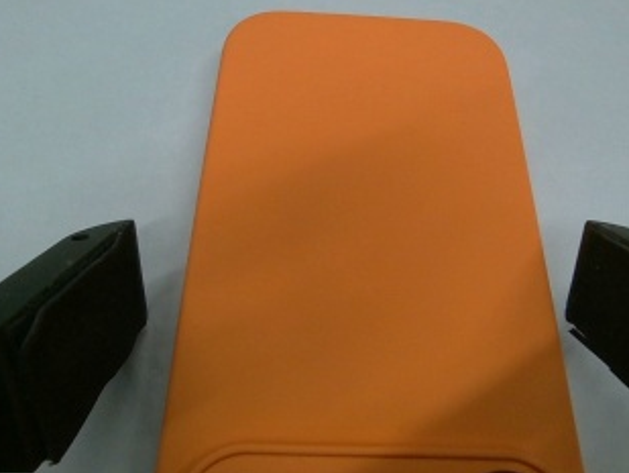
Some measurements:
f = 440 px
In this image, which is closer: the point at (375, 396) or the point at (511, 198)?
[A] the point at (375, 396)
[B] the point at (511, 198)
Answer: [A] the point at (375, 396)
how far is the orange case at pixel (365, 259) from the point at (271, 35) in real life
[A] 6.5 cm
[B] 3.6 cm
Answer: [A] 6.5 cm
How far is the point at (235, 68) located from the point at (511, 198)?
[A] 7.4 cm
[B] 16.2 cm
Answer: [A] 7.4 cm
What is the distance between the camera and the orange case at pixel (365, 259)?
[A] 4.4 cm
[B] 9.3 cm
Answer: [B] 9.3 cm
